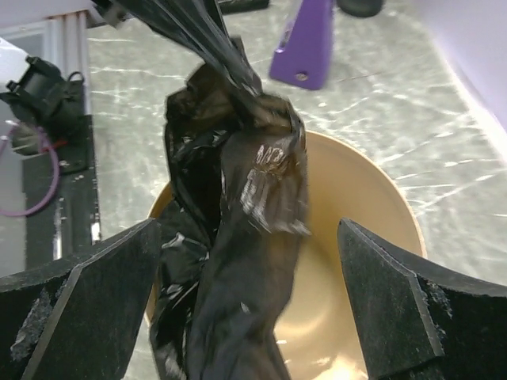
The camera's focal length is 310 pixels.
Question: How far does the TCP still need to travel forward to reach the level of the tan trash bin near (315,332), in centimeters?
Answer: The approach-axis offset between the TCP and the tan trash bin near (315,332) is 4.7 cm.

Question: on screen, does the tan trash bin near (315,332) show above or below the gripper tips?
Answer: In the frame, the tan trash bin near (315,332) is below the gripper tips.

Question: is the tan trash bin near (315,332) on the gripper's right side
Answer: Yes

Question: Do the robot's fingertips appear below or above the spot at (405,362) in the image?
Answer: In the image, the robot's fingertips are above the spot at (405,362).

